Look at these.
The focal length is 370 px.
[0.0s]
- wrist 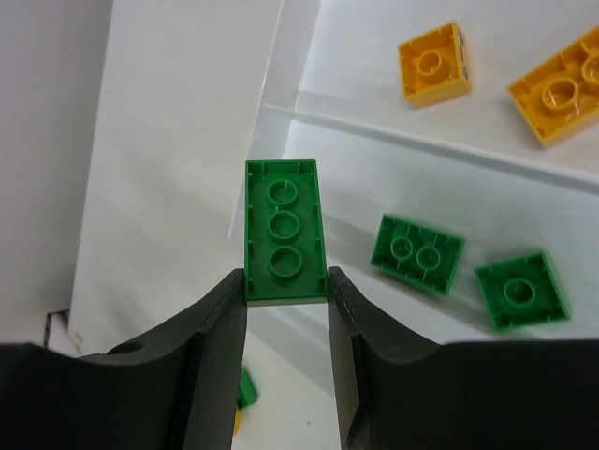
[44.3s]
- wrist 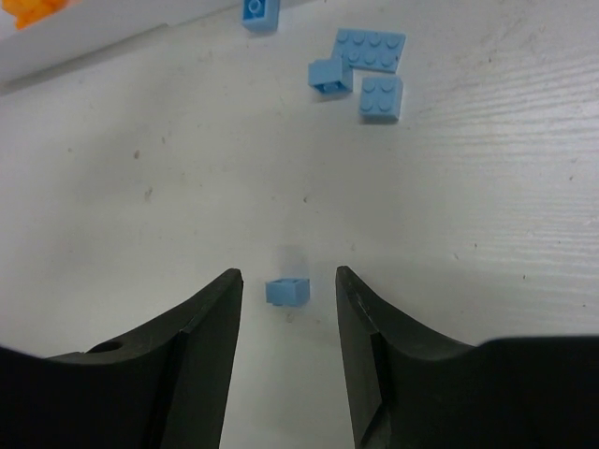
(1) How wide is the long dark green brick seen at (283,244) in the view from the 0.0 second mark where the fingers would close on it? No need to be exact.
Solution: Probably around 3 centimeters.
